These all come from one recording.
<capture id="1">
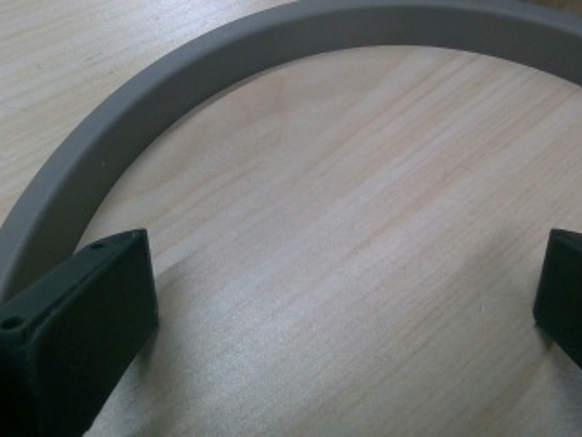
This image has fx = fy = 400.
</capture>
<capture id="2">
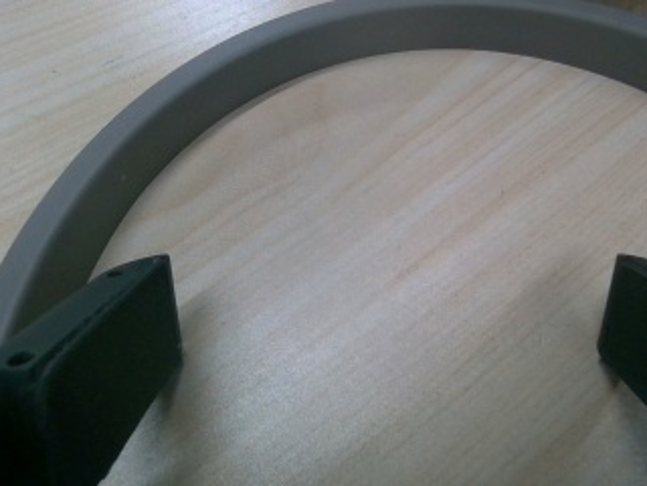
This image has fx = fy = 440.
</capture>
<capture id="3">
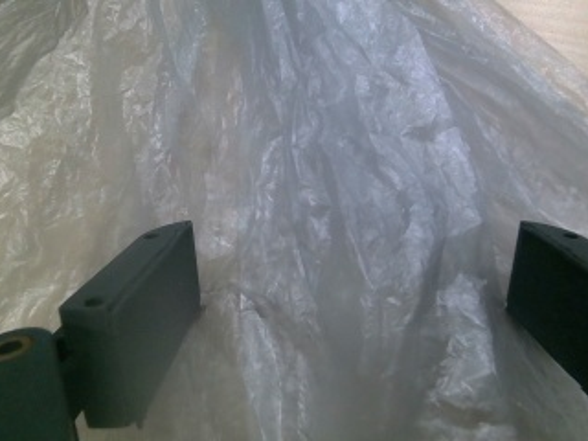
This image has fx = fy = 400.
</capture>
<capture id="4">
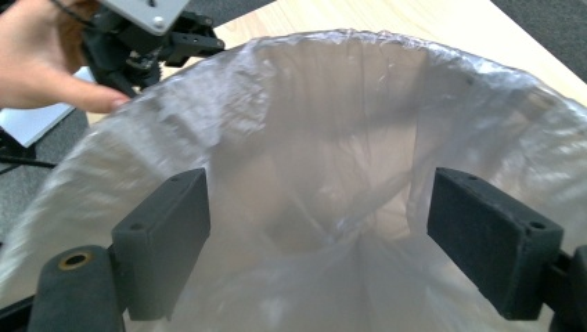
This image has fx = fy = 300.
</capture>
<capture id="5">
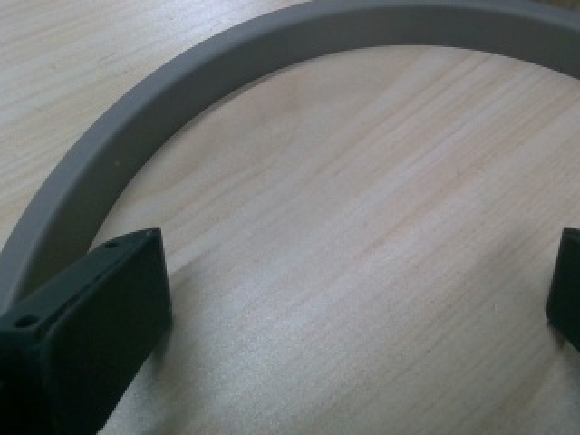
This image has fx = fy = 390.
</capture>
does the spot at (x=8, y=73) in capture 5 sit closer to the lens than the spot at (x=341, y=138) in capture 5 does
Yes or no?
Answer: No
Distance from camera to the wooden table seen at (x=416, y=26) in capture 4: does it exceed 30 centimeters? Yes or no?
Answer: Yes
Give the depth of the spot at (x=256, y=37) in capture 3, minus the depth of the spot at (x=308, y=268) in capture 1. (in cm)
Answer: 5.3 centimeters
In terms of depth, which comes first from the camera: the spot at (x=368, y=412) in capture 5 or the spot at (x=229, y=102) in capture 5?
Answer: The spot at (x=368, y=412) in capture 5
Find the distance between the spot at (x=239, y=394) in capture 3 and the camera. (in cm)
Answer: About 8.5 centimeters
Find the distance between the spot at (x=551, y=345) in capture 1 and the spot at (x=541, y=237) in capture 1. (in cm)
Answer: About 2.9 centimeters
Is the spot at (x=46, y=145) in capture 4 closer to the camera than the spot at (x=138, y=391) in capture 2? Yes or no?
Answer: No
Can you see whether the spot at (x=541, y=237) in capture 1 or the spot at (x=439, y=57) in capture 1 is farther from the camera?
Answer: The spot at (x=439, y=57) in capture 1
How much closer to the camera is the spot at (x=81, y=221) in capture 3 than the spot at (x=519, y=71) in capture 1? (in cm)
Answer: 2.2 centimeters
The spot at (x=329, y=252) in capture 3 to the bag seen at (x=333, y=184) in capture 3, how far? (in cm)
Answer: About 2.1 centimeters
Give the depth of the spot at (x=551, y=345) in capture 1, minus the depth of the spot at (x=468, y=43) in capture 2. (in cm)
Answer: -4.6 centimeters
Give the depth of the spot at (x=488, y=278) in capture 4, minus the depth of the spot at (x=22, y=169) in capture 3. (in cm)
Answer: -4.7 centimeters
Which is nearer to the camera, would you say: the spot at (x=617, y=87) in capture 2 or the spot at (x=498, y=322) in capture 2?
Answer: The spot at (x=498, y=322) in capture 2
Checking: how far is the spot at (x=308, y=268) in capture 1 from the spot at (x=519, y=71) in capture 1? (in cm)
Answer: About 10.2 centimeters
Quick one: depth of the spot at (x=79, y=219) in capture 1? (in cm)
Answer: About 10.7 centimeters
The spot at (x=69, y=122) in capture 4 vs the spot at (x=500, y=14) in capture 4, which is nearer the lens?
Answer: The spot at (x=500, y=14) in capture 4
